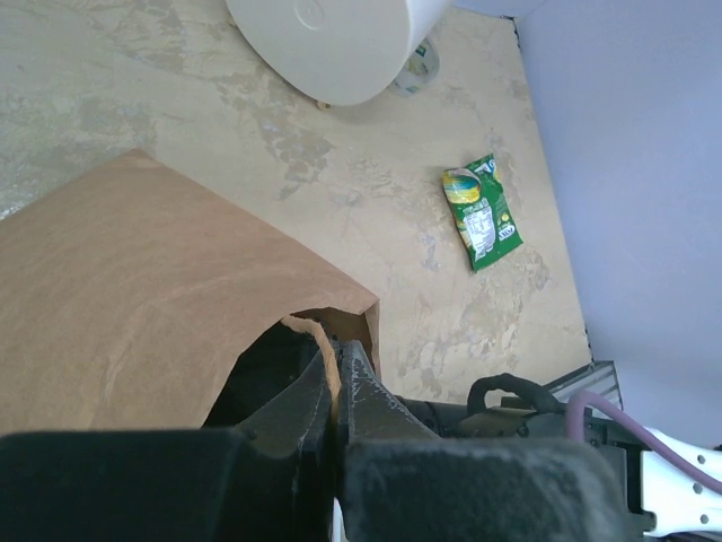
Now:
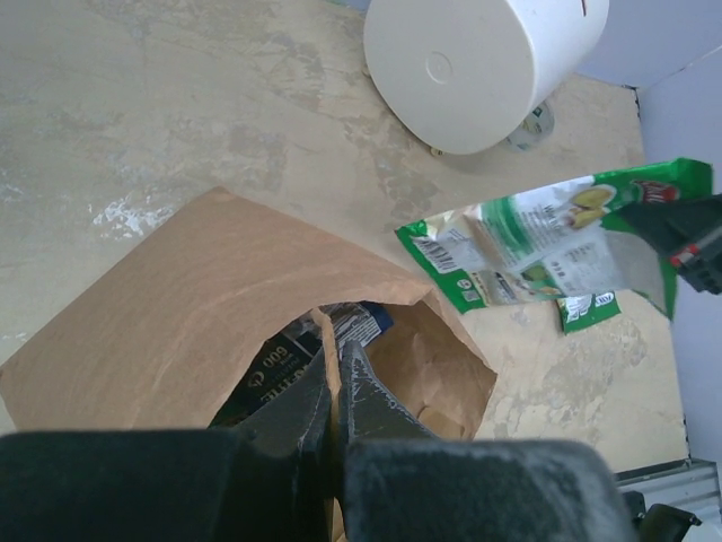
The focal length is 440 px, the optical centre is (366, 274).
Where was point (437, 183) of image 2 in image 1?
[329, 138]
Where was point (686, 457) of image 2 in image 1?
[590, 362]
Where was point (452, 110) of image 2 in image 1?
[331, 58]
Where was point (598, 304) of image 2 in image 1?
[502, 238]
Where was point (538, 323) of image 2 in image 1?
[449, 266]
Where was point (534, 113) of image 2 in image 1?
[418, 53]
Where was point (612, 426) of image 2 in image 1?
[526, 349]
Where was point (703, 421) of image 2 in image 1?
[600, 328]
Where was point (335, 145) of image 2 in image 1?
[210, 109]
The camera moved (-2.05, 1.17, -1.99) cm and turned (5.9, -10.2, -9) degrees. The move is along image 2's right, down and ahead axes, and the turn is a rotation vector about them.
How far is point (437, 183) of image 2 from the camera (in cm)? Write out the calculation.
In image 1: (329, 138)
Lens distortion: small
Without the rotation = (329, 138) rotated by (-5.9, 10.2, 9) degrees = (425, 188)
Disparity in x = 425 − 437 = -12 px
Pixels from centre = 425 − 366 = 59 px
Depth = (focal length × move right − pixels from centre × move ahead) ÷ disparity = (440 × (-2.05) − 59 × (-1.99)) ÷ (-12) = (-902 − (-117.41)) ÷ (-12) = -784.59 ÷ (-12) = 65.4 cm
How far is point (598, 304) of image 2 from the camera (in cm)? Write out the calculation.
In image 1: (502, 238)
Lens distortion: small
Without the rotation = (502, 238) rotated by (-5.9, 10.2, 9) degrees = (594, 312)
Disparity in y = 312 − 304 = 8 px, too small to triangulate
Estimated depth ≈ 71.3 cm
